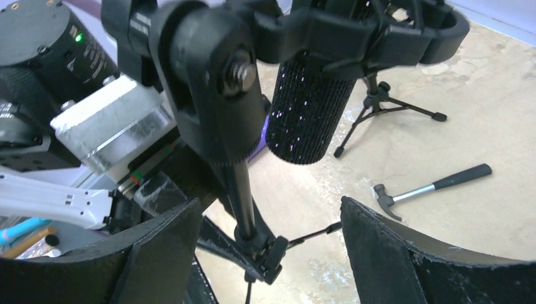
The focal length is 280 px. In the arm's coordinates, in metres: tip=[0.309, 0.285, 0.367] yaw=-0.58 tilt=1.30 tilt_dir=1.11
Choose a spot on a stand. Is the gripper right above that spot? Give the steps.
Stand: at (378, 90)
Where the gripper would land: (358, 262)
Error right in the picture ≈ 0.078 m
Error up in the picture ≈ 0.255 m
Picture right, in the arm's axes = (cos(yaw), sin(yaw)) = (cos(-0.58), sin(-0.58)) = (0.836, -0.548)
Picture up, in the arm's axes = (-sin(yaw), cos(yaw)) = (0.548, 0.836)
Move = error right · picture right + error up · picture up = 0.078 · (0.836, -0.548) + 0.255 · (0.548, 0.836) = (0.205, 0.170) m
Target = tip + move = (0.309, 0.285) + (0.205, 0.170) = (0.514, 0.455) m
Length of the move = √(0.205² + 0.170²) = 0.266 m
Lined up (within 0.02 m)? 0.266 ≥ 0.02, so no
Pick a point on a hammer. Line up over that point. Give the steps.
Hammer: at (479, 171)
Where the gripper would land: (358, 262)
Error right in the picture ≈ 0.194 m
Error up in the picture ≈ 0.118 m
Picture right, in the arm's axes = (cos(yaw), sin(yaw)) = (cos(-0.58), sin(-0.58)) = (0.836, -0.548)
Picture up, in the arm's axes = (-sin(yaw), cos(yaw)) = (0.548, 0.836)
Move = error right · picture right + error up · picture up = 0.194 · (0.836, -0.548) + 0.118 · (0.548, 0.836) = (0.227, -0.008) m
Target = tip + move = (0.309, 0.285) + (0.227, -0.008) = (0.536, 0.277) m
Length of the move = √(0.227² + (-0.008)²) = 0.227 m
Lined up before moving (within 0.02 m)? 0.227 ≥ 0.02, so no
